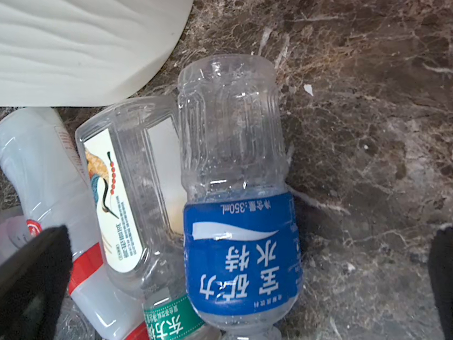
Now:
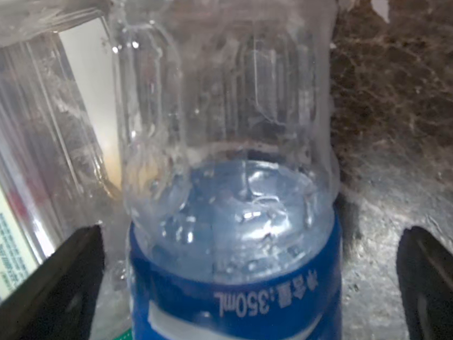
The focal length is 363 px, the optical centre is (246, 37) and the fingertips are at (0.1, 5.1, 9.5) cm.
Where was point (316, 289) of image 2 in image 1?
[269, 209]
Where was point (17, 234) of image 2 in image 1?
[129, 215]
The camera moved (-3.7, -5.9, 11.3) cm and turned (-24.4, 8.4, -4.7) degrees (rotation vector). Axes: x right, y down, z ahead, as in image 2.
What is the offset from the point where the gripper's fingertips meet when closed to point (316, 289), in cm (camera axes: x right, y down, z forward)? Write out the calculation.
In image 1: (269, 209)
Lens distortion: small
Without the rotation = (269, 209) rotated by (24.4, -8.4, 4.7) degrees = (208, 42)
Parallax in y = 42 - 289 = -247 px
Pixels from centre = 42 - 37 = 5 px
Depth = (focal length * move down - pixels from centre * move ahead) / parallax = (363 * (-5.9) - 5 * 11.3) / (-247) = (-2141.7 - 56.5) / (-247) = -2198.2 / (-247) = 8.9 cm
Right of the camera: about 1.7 cm
Down from the camera: about 5.8 cm
From the fingertips = (right, down, depth) - fingertips = (1.7, 5.8, 8.9) - (0.1, 5.1, 9.5) = (1.6, 0.7, -0.6) cm
Between the fingers? yes
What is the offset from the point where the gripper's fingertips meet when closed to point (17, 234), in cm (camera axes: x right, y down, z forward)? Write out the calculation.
In image 1: (129, 215)
Lens distortion: small
Without the rotation = (129, 215) rotated by (24.4, -8.4, 4.7) degrees = (74, 41)
Parallax in y = 41 - 234 = -193 px
Pixels from centre = 41 - 37 = 4 px
Depth = (focal length * move down - pixels from centre * move ahead) / parallax = (363 * (-5.9) - 4 * 11.3) / (-193) = (-2141.7 - 45.2) / (-193) = -2186.9 / (-193) = 11.3 cm
Right of the camera: about -7.2 cm
Down from the camera: about 5.7 cm
From the fingertips = (right, down, depth) - fingertips = (-7.2, 5.7, 11.3) - (0.1, 5.1, 9.5) = (-7.3, 0.6, 1.8) cm
Between the fingers? no
